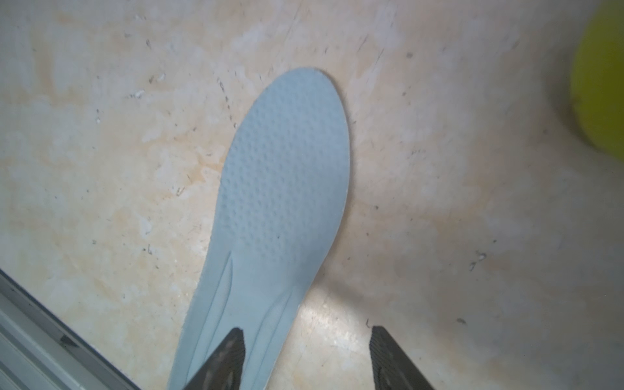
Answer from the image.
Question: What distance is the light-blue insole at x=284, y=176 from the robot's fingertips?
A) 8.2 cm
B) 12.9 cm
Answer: A

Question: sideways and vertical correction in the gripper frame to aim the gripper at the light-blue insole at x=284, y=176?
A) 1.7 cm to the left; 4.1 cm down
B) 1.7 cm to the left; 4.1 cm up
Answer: B

